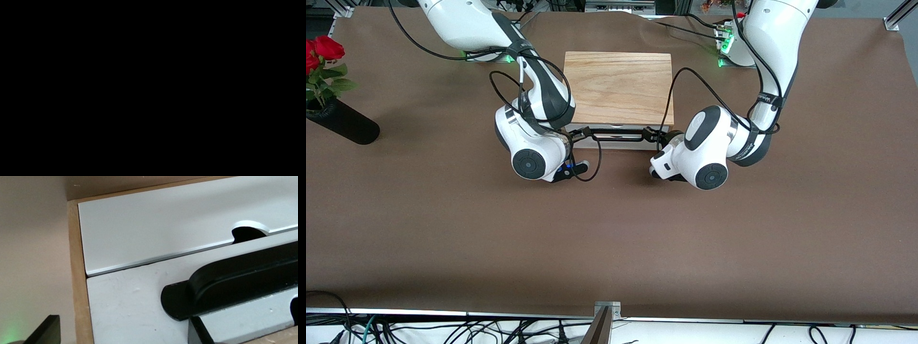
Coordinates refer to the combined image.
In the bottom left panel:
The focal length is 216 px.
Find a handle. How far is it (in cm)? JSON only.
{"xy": [236, 284], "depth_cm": 16.5}
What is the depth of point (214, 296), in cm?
16.4
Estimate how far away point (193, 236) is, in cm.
21.6
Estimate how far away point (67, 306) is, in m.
0.418
